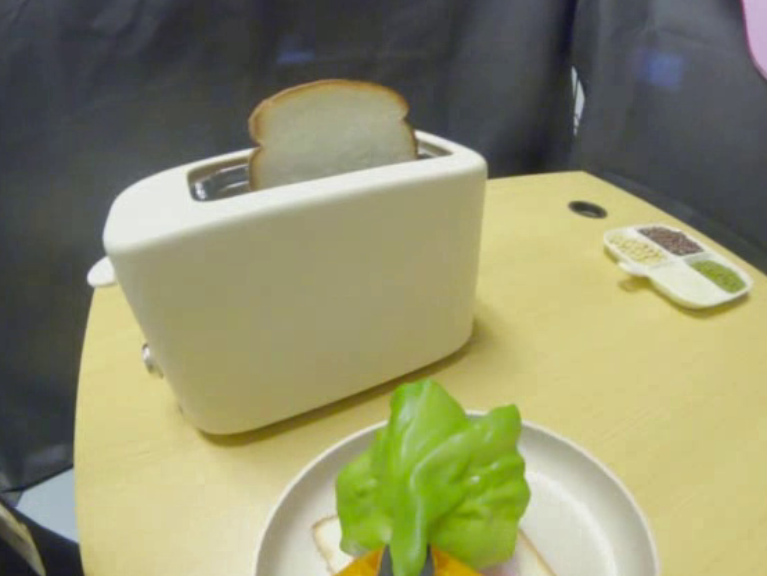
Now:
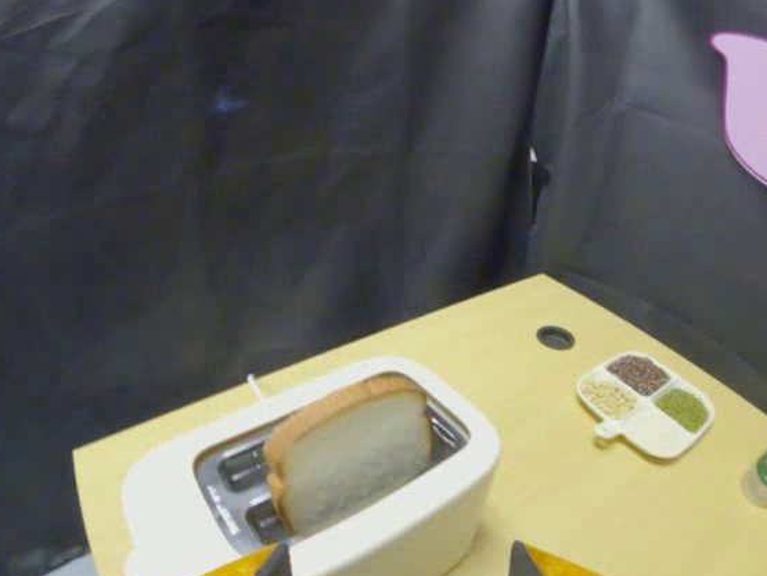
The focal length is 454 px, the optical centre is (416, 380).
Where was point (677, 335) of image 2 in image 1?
[716, 234]
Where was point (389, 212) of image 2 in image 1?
[433, 111]
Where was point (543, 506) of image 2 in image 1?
[555, 325]
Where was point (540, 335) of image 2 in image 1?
[572, 207]
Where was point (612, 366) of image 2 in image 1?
[643, 230]
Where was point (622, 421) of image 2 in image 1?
[649, 267]
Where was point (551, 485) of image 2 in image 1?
[568, 312]
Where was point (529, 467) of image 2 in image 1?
[546, 296]
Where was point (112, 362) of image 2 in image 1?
hidden
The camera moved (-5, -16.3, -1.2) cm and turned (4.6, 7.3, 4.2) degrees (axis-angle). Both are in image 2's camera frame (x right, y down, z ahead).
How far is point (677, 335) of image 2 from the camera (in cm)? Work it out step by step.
In image 1: (716, 234)
Lens distortion: too large to triangulate
Depth by eye ≈ 67.9 cm
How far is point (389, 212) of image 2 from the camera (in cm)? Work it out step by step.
In image 1: (433, 111)
Lens distortion: too large to triangulate
Depth by eye ≈ 71.5 cm
